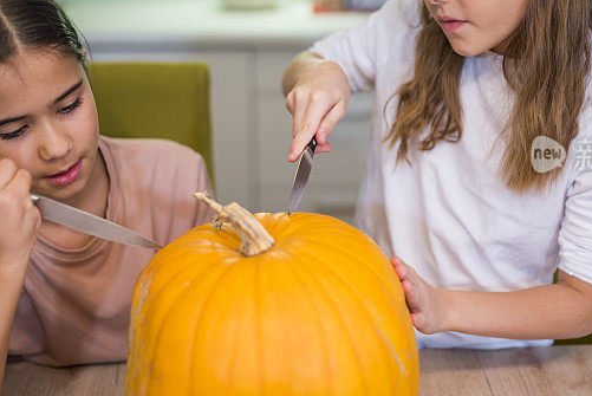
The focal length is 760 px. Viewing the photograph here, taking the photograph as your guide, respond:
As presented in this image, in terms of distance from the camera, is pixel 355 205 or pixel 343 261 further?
pixel 355 205

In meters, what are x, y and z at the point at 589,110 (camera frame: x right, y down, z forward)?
(0.38, -0.11, 0.97)

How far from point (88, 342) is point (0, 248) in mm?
356

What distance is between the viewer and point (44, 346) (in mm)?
1046

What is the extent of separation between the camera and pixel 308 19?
231cm

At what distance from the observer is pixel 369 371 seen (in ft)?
2.11

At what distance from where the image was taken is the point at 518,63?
1.02 metres

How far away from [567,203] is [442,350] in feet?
0.85

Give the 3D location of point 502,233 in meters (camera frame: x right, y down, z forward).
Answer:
(0.29, 0.05, 1.08)

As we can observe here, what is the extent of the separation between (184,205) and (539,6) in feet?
1.87

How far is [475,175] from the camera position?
1.09 metres

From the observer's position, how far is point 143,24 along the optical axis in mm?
2241

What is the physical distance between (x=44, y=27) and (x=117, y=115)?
43 centimetres

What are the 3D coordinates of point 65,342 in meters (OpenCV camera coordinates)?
(-0.31, 0.19, 1.04)

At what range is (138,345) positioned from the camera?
0.68 m

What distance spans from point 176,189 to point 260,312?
1.79 feet

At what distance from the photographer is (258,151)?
2.27 m

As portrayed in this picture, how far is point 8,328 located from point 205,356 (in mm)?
269

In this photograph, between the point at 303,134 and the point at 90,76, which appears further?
the point at 90,76

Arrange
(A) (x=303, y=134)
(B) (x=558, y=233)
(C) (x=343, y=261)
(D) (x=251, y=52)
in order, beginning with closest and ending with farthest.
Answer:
1. (C) (x=343, y=261)
2. (A) (x=303, y=134)
3. (B) (x=558, y=233)
4. (D) (x=251, y=52)

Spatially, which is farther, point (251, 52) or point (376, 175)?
point (251, 52)

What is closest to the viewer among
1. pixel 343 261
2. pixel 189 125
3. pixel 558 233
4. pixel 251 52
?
pixel 343 261

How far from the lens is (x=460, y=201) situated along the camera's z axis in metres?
1.11
